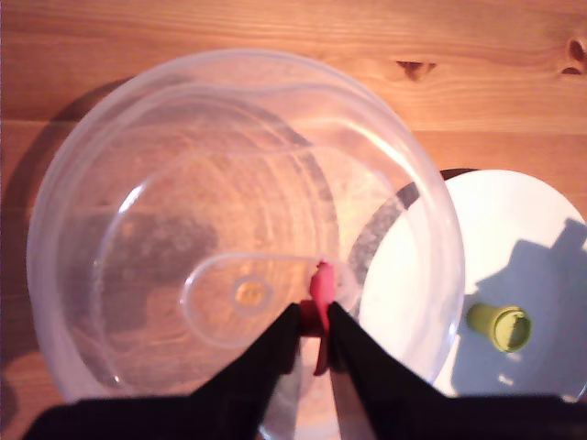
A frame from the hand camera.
In three-dimensional space, how far apart are the point at <270, 176> and the point at <418, 363>? Give it in cm. 16.1cm.
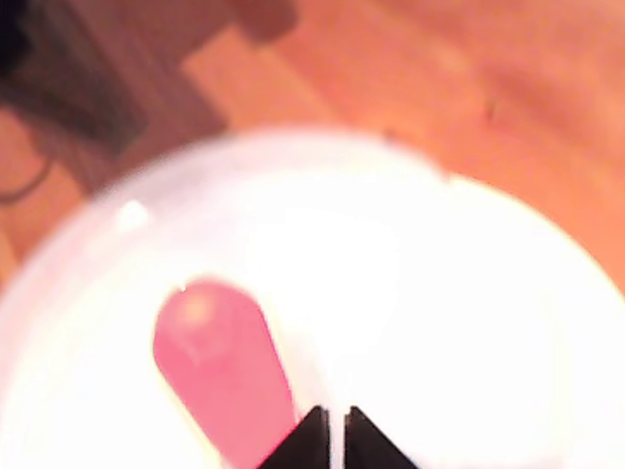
In three-dimensional space, how far apart are the point at <612, 383> and the point at <550, 347>? Give it in cm. 2.1cm.
